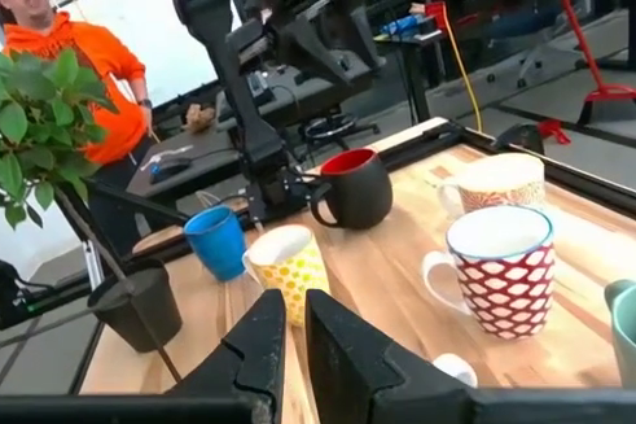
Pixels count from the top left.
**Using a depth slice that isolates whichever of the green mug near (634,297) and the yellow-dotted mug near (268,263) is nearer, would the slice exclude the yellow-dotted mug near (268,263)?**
Yes.

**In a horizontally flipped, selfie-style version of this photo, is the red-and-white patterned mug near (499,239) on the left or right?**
Left.

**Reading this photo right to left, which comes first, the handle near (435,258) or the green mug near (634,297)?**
The green mug.

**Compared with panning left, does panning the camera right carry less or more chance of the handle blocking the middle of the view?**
More.

